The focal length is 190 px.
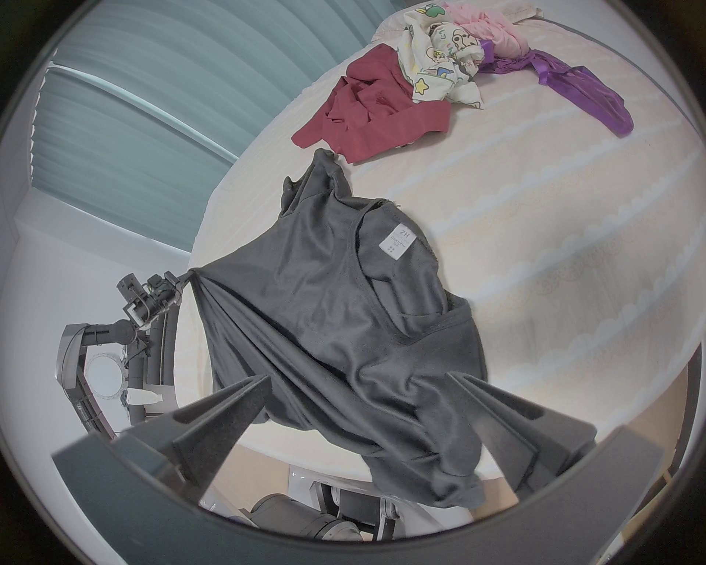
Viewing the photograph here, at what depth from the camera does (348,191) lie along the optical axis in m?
0.26

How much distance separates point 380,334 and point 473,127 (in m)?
0.28

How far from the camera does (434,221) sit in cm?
18.2

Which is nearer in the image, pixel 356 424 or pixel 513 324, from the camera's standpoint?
pixel 513 324

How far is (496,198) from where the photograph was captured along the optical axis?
0.491ft

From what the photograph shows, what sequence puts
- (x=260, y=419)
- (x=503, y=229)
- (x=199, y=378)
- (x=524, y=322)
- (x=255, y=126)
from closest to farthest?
1. (x=524, y=322)
2. (x=503, y=229)
3. (x=260, y=419)
4. (x=199, y=378)
5. (x=255, y=126)

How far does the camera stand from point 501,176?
149mm

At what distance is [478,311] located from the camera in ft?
0.46

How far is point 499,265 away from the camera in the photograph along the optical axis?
13.8cm

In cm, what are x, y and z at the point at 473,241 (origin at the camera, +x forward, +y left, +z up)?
(15.6, -11.2, 3.8)

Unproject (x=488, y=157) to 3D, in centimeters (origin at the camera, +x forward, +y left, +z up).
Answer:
(16.0, -15.2, 14.0)

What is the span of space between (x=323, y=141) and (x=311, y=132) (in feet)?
0.11

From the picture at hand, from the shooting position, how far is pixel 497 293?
135 millimetres

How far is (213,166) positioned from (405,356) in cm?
196.3

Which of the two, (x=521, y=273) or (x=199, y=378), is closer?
(x=521, y=273)

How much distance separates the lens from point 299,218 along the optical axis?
0.907ft

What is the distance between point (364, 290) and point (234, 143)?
174.1 cm

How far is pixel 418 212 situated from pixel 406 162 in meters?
0.09

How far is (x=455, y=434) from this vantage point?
110 mm

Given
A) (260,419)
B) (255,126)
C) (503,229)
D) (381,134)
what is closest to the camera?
(503,229)

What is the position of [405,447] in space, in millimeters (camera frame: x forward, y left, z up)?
(122, -43, -133)

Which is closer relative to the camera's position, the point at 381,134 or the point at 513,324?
the point at 513,324

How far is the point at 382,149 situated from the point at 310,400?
12.95 inches
